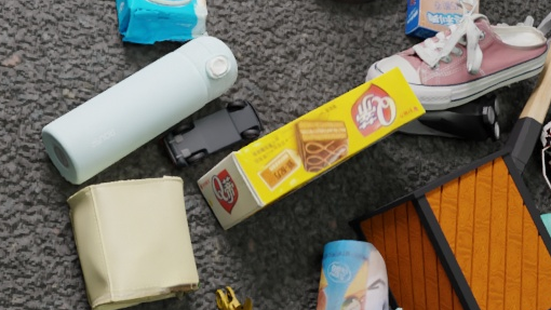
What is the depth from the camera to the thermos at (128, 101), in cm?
99.7
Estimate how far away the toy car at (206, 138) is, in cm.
104.2
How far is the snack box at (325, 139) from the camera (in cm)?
104.8
